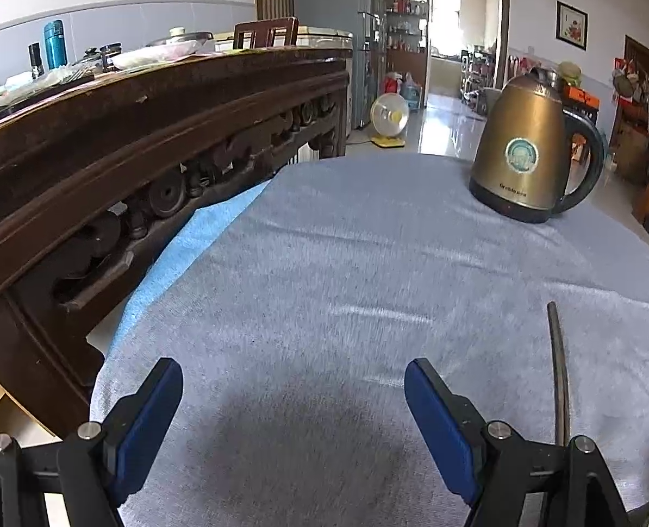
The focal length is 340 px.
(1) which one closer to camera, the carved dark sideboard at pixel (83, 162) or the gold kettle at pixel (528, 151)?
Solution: carved dark sideboard
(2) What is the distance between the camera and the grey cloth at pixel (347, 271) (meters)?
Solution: 0.329
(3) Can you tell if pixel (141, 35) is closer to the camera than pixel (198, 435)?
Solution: no
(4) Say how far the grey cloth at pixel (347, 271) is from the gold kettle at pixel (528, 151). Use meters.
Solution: 0.321
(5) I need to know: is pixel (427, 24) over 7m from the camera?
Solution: no
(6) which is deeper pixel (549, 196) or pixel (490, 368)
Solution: pixel (549, 196)
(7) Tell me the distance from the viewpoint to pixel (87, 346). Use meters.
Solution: 0.264
